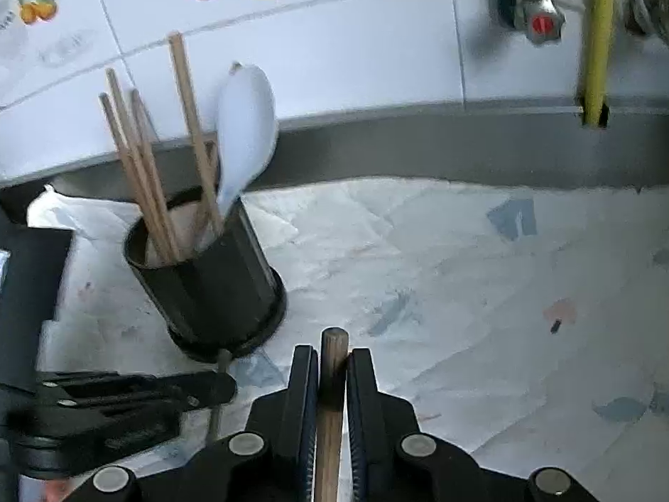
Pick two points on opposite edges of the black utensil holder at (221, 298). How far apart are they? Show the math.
Actual span ≈ 9.5 cm
Opposite edges: (155, 305), (262, 250)
Apparent span = √((262 − 155)² + (305 − 250)²) = 120 px
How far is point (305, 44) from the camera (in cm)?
36.3
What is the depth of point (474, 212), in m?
0.376
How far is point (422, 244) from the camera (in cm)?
39.4
